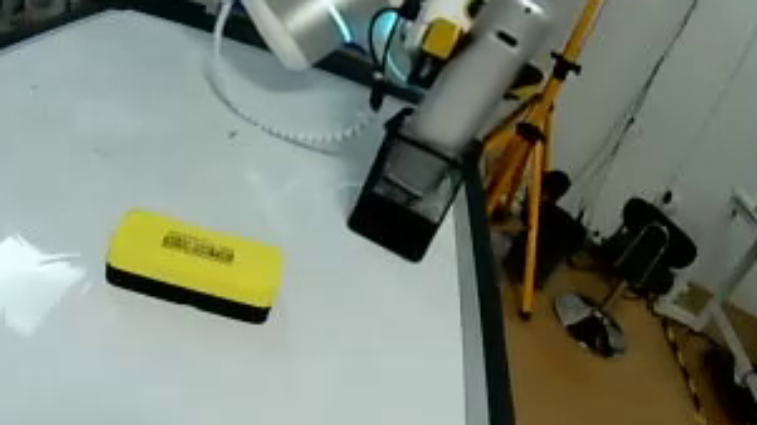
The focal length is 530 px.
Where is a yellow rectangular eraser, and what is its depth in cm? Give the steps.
Location: (192, 262)
Edge pixels: (184, 303), (204, 230)
Span in the image = sqrt((204 - 184)^2 + (303 - 230)^2) = 76 px
True span ≈ 4.8 cm
Depth = focal length * true span / span in the image = 530 * 4.8 / 76 = 33.5 cm
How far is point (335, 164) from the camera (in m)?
0.55
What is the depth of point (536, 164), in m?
1.95
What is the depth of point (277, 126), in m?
0.57
